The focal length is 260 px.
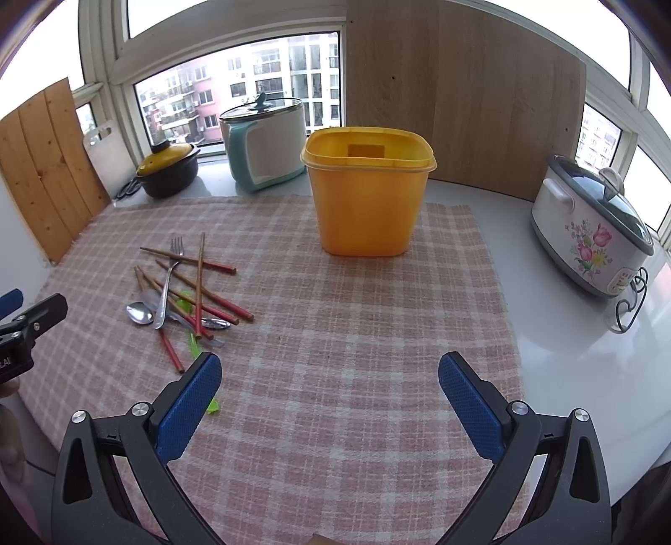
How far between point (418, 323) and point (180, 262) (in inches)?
13.55

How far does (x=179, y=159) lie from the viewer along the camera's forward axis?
45.6 cm

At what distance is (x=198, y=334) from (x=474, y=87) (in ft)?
1.981

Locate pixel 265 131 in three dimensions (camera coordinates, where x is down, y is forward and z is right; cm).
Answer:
(-25.4, 38.2, -11.2)

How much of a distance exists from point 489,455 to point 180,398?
0.106 metres

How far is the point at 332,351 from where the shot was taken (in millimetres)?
254

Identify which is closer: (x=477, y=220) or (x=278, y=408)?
(x=278, y=408)

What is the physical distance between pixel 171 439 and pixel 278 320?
21.9cm

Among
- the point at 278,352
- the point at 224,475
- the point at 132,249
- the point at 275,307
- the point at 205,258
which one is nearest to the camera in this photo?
the point at 224,475

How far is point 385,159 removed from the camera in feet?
0.728

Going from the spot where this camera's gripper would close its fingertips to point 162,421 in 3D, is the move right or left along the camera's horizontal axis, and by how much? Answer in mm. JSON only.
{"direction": "left", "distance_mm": 55}

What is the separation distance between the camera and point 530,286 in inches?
11.56

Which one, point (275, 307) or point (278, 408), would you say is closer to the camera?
point (278, 408)

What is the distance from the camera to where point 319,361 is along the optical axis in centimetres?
24.8

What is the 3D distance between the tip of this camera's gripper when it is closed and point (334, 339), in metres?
0.137

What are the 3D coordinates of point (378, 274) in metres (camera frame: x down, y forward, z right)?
(-0.006, 0.319, 0.060)

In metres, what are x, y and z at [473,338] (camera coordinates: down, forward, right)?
(0.066, 0.252, 0.159)

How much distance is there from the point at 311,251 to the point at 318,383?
0.594 feet

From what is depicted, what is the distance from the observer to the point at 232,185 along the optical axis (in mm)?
493

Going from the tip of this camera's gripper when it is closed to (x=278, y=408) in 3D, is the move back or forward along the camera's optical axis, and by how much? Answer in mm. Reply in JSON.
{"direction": "forward", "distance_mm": 86}

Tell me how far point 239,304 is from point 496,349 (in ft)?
0.998

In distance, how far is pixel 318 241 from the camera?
0.361 m

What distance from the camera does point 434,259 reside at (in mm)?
332

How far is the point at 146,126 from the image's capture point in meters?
0.567

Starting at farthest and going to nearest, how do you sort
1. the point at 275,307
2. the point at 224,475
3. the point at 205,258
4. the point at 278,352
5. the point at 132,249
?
the point at 132,249
the point at 205,258
the point at 275,307
the point at 278,352
the point at 224,475

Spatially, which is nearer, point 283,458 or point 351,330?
point 283,458

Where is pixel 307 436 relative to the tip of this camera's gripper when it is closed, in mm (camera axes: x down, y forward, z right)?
(103, 69, -22)
